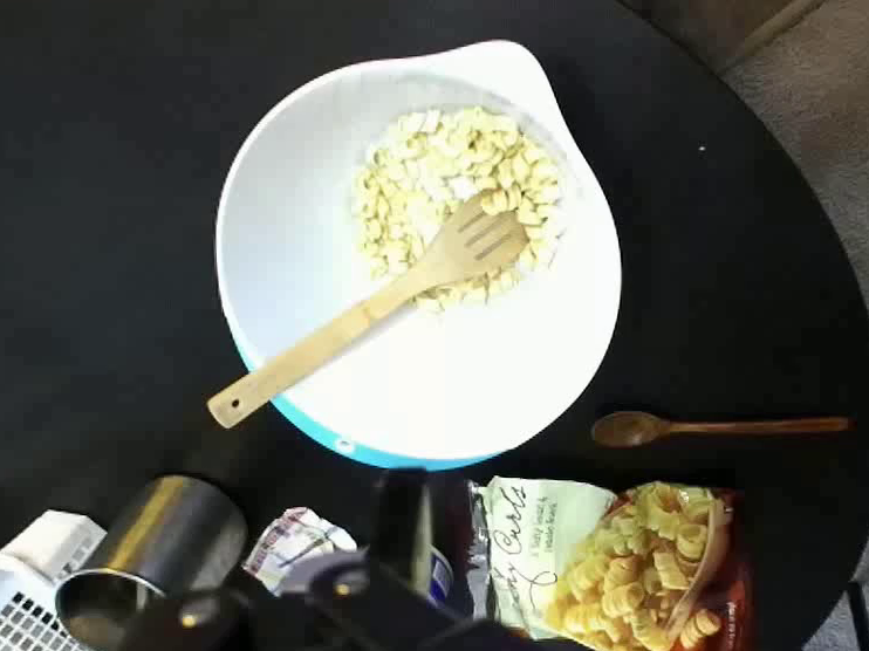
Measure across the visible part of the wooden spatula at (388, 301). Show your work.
Physical size ≈ 28.4 cm
Edges: (216, 420), (517, 213)
Size in the image = √((517 − 216)² + (420 − 213)²) = 365 px
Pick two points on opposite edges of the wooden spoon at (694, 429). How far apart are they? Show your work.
Physical size ≈ 23.6 cm
Edges: (592, 429), (850, 429)
Size in the image = 850 − 592 = 258 px
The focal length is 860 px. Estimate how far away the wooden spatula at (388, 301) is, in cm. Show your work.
Distance from the camera = focal length × physical size / size in the image = 860 × 28.4 / 365 = 66.9 cm
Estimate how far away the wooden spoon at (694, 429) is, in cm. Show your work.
Distance from the camera = focal length × physical size / size in the image = 860 × 23.6 / 258 = 78.7 cm
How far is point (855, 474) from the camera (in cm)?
81.1
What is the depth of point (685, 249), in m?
0.713
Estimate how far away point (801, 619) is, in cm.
92.0
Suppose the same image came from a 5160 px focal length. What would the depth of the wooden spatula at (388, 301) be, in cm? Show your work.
Distance from the camera = focal length × physical size / size in the image = 5160 × 28.4 / 365 = 401.5 cm
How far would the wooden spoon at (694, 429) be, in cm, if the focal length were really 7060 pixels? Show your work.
Distance from the camera = focal length × physical size / size in the image = 7060 × 23.6 / 258 = 645.8 cm
